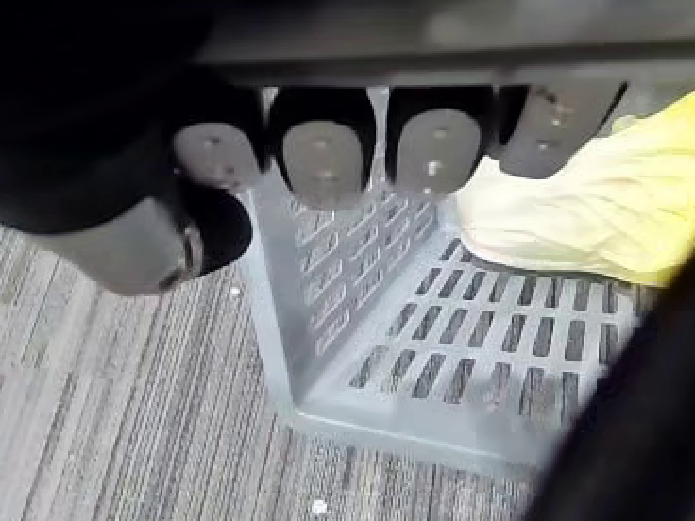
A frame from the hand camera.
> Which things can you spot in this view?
I can see black and grey robot fingers, a pale grey-blue slotted plastic basket, a wrinkled cream and yellow item, and a striped grey carpet.
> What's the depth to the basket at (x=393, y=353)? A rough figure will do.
Roughly 28 centimetres from the viewpoint.
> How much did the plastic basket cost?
Can't tell from the photo.
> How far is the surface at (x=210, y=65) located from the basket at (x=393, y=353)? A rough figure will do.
Close to 22 centimetres.
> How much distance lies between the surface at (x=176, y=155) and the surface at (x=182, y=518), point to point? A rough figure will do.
Somewhere around 67 centimetres.
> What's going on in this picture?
A black and grey robotic hand is held over a pale slotted basket with a creamy yellow, wrinkled item in it, on a striped grey carpet.
